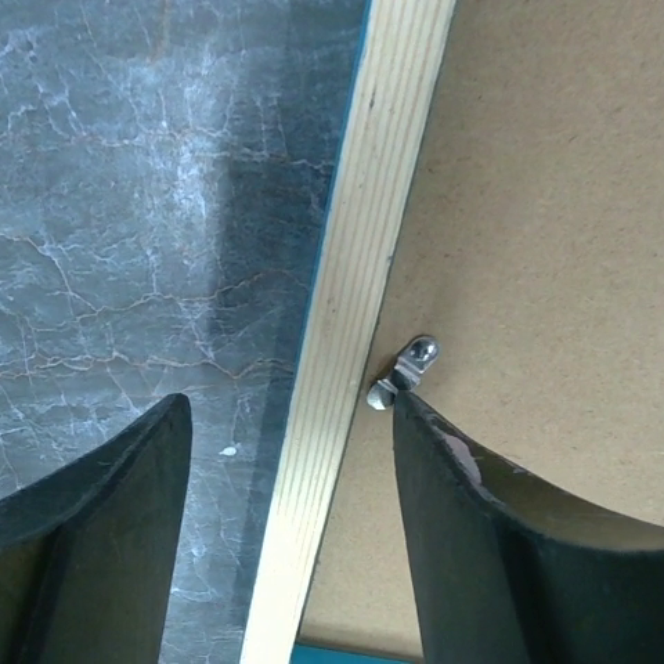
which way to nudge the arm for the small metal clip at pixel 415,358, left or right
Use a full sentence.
In this image, the small metal clip at pixel 415,358 sits on the gripper's right.
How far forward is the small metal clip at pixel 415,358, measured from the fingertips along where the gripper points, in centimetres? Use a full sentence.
The remaining forward travel before the fingers are even with the small metal clip at pixel 415,358 is 1.3 centimetres.
